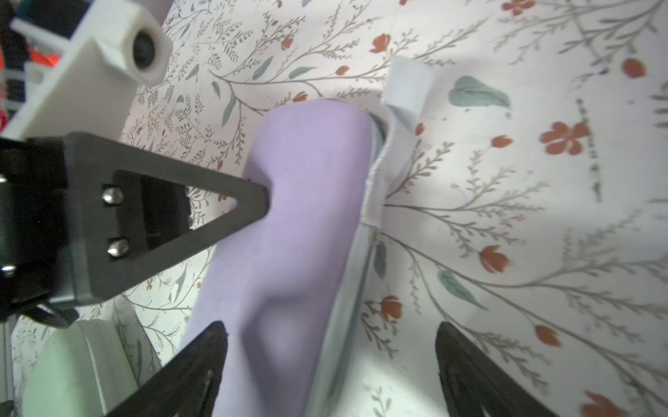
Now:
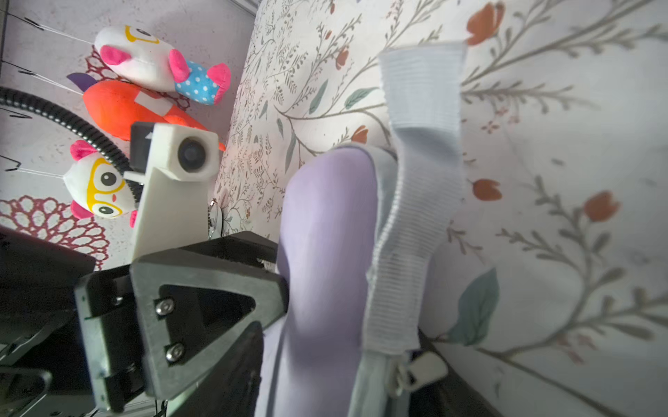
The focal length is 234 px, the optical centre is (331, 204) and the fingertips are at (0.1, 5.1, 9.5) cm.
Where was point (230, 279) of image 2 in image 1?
[210, 178]
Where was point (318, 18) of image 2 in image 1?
[264, 7]
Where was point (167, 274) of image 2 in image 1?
[129, 158]
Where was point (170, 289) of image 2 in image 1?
[119, 180]
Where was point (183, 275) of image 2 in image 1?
[151, 164]
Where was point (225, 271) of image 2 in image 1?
[206, 170]
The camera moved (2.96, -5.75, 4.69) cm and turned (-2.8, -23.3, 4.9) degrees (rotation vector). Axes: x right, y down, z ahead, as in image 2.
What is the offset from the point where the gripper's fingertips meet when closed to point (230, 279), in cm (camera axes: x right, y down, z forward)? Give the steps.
In image 1: (210, 178)
Lens distortion: small
Corrected for the turn = (210, 178) rotated by (2.8, 23.3, -4.9) degrees = (312, 175)
Shift in y = 175 - 279 = -104 px
Pixels from centre = 175 - 204 = -29 px
Depth = (focal length * move down - pixels from centre * move ahead) / shift = (234 * (-5.75) - (-29) * 4.69) / (-104) = (-1345.5 - (-136.01)) / (-104) = -1209.49 / (-104) = 11.6 cm
Right of the camera ~ -5.0 cm
Down from the camera ~ 3.5 cm
From the fingertips = (right, down, depth) - fingertips = (-5.0, 3.5, 11.6) - (0.1, 5.1, 9.5) = (-5.1, -1.6, 2.1) cm
If I closed now, would that point be between the fingertips? no
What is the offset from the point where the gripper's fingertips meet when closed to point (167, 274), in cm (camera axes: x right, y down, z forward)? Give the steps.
In image 1: (129, 158)
Lens distortion: small
Corrected for the turn = (129, 158) rotated by (2.8, 23.3, -4.9) degrees = (254, 167)
Shift in y = 167 - 274 = -107 px
Pixels from centre = 167 - 204 = -37 px
Depth = (focal length * move down - pixels from centre * move ahead) / shift = (234 * (-5.75) - (-37) * 4.69) / (-107) = (-1345.5 - (-173.53)) / (-107) = -1171.97 / (-107) = 11.0 cm
Right of the camera ~ -7.7 cm
Down from the camera ~ 3.1 cm
From the fingertips = (right, down, depth) - fingertips = (-7.7, 3.1, 11.0) - (0.1, 5.1, 9.5) = (-7.8, -2.0, 1.5) cm
If I closed now, would that point be between the fingertips? no
